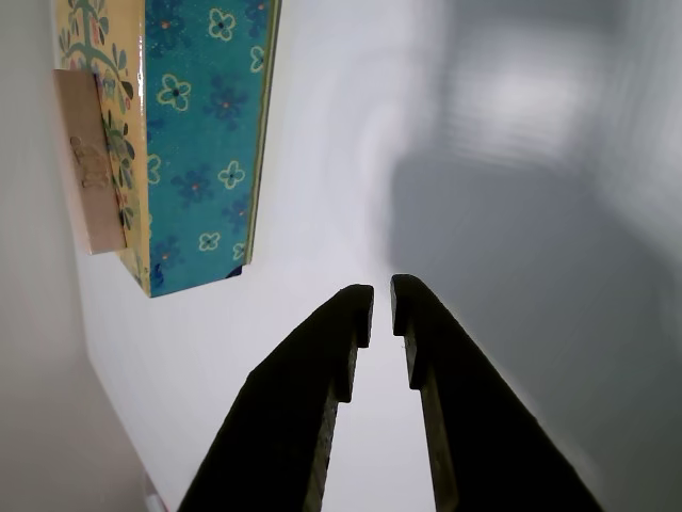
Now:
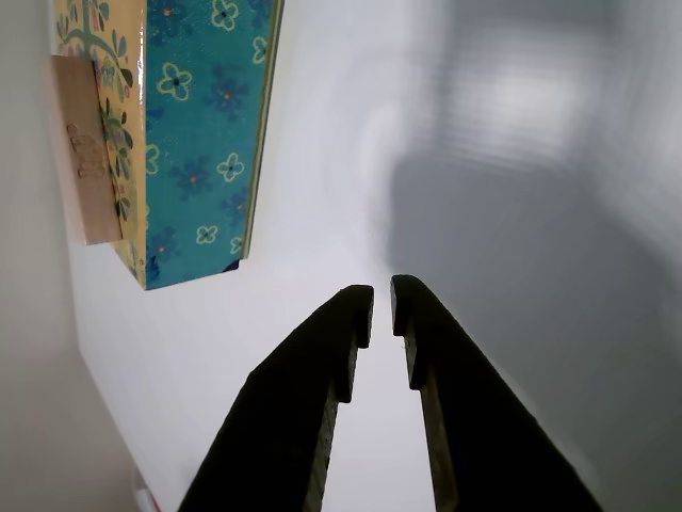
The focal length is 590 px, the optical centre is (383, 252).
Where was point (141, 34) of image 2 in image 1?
[140, 47]
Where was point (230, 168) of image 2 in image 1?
[231, 175]
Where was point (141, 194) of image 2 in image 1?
[143, 203]
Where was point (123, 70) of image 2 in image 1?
[123, 83]
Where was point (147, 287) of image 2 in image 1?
[152, 294]
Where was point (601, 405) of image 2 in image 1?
[598, 400]
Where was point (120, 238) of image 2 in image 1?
[125, 247]
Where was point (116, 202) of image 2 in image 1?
[120, 211]
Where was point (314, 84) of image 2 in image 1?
[311, 91]
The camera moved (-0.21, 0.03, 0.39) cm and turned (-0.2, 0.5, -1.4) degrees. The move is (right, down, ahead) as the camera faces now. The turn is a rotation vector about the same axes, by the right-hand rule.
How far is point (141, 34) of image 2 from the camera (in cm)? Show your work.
Same point in image 1: (140, 47)
Lens distortion: too large to triangulate
Estimated depth ≈ 16.0 cm
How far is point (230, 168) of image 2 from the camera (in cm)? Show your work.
Same point in image 1: (231, 175)
Lens distortion: small
Corrected for the turn = (231, 175) rotated by (0.2, -0.5, 1.4) degrees = (227, 169)
Shift in x = 227 − 230 = -3 px, too small to triangulate
Estimated depth ≈ 22.5 cm
